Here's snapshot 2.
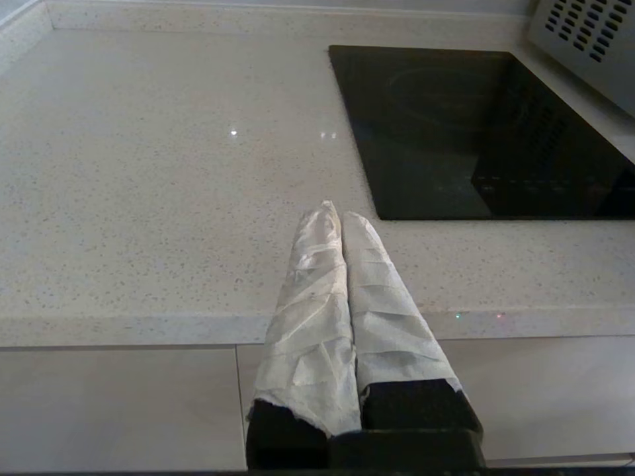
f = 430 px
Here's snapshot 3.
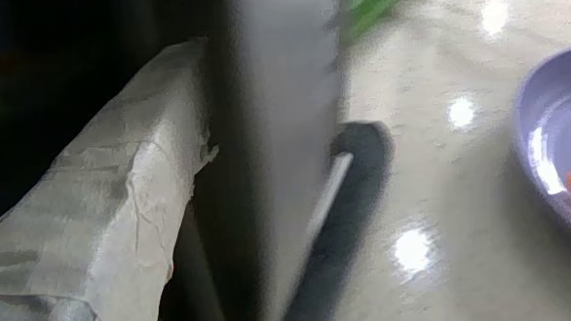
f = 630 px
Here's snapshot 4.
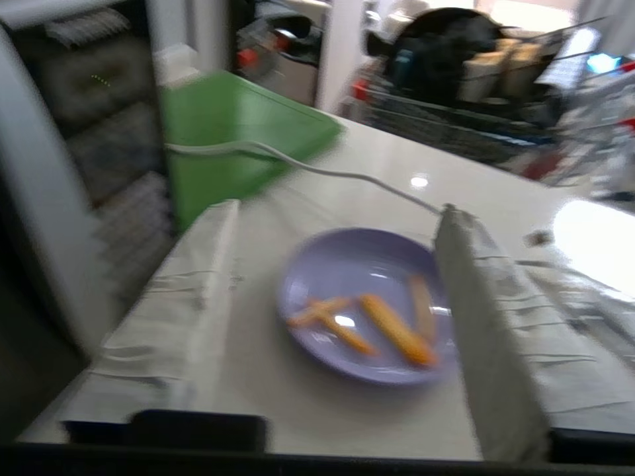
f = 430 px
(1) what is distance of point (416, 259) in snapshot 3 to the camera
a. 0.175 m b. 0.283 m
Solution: b.
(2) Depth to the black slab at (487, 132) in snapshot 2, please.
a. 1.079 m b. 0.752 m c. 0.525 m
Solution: c.
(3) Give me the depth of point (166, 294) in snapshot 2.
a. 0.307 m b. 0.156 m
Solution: a.
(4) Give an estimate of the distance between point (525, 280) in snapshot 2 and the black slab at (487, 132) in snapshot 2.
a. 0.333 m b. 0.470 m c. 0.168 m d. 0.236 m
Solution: d.
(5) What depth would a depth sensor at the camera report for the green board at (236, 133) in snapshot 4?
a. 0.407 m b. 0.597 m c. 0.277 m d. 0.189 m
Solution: b.
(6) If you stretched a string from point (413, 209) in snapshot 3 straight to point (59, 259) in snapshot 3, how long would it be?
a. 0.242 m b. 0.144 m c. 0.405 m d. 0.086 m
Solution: a.
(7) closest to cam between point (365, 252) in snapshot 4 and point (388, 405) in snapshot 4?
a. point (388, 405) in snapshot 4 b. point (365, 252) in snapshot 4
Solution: a.
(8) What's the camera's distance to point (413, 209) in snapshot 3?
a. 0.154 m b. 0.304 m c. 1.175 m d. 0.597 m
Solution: b.
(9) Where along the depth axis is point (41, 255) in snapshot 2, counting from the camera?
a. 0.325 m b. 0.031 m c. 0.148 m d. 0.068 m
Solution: a.
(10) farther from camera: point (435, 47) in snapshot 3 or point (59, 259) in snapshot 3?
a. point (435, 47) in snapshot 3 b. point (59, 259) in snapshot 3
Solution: a.
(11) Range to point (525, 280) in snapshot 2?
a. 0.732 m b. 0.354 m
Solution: b.
